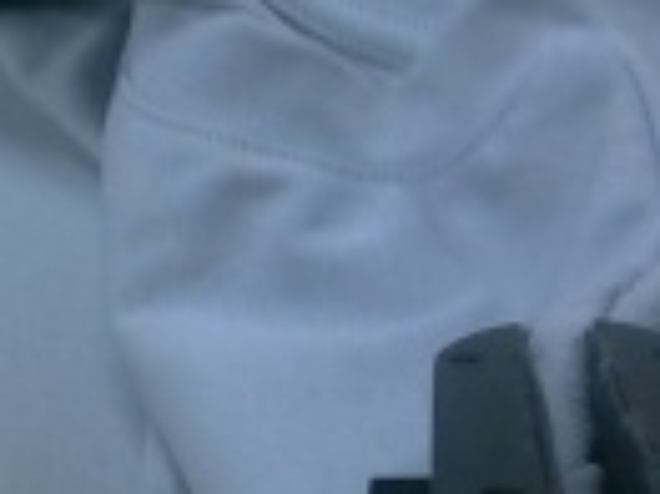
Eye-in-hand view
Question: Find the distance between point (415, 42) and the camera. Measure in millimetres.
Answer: 197 millimetres

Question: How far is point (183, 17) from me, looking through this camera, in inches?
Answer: 8.4 inches

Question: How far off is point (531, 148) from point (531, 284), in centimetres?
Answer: 2.7 centimetres

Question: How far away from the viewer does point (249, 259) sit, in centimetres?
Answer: 17.7 centimetres

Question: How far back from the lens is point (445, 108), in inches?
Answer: 7.4 inches

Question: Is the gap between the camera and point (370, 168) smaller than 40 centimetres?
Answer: yes

